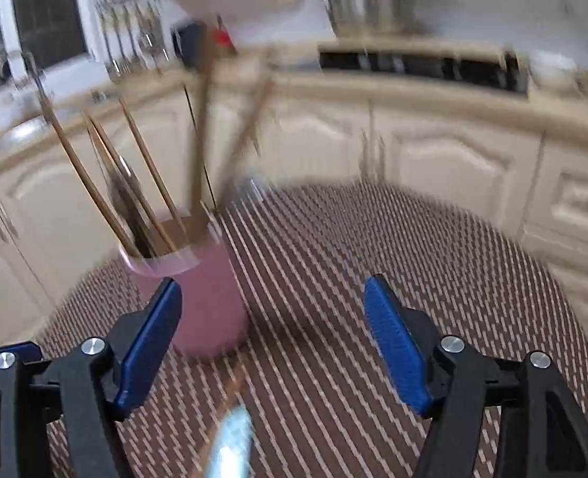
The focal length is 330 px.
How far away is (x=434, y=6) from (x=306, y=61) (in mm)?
529

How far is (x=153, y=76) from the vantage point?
4.440ft

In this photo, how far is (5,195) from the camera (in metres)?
0.748

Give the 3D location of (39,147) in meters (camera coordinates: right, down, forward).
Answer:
(-0.832, -0.272, 0.800)

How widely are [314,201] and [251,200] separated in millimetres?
95

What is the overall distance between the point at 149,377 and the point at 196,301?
162 mm

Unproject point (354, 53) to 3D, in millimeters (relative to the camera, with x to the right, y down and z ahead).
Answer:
(180, -517, 809)

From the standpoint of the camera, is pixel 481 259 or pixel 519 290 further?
pixel 481 259

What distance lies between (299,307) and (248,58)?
4.233ft

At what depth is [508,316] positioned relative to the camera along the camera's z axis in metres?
0.261

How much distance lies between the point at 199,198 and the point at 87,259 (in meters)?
1.131

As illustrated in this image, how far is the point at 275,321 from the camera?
30.7 cm

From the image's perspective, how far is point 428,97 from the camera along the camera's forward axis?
592mm

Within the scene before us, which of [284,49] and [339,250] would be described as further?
[284,49]

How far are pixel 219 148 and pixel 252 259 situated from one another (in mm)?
930

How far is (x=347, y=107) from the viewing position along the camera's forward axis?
2.432ft

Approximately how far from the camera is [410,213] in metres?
0.412

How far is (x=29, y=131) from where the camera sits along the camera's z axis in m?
0.980

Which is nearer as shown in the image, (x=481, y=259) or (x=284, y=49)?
(x=481, y=259)

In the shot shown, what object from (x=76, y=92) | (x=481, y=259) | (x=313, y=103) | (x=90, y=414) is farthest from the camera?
(x=76, y=92)

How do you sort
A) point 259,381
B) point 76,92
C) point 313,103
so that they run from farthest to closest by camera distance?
point 76,92
point 313,103
point 259,381

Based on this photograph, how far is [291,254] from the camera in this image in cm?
37.8

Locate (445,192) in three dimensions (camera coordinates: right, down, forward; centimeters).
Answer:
(35.0, -9.8, 69.3)
